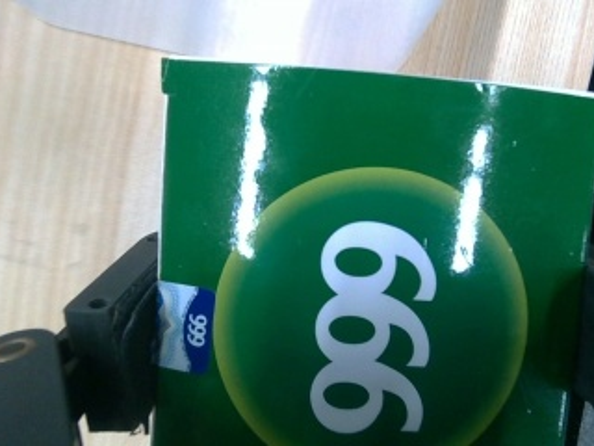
[INFO] the green box near (x=374, y=277) depth estimate (centimetres): 7.2
[INFO] lens-to-pixel (x=557, y=300) distance (centimetres): 7.1
[INFO] foreground pick, pixel (x=572, y=67) vs pixel (x=479, y=415): pixel (x=479, y=415)
[INFO] deeper object, pixel (x=28, y=164) vs pixel (x=388, y=158): pixel (x=28, y=164)
[INFO] pixel (x=214, y=341) z-depth (centimetres): 7.5
[INFO] measured depth of pixel (x=466, y=270) (centimetres): 7.1
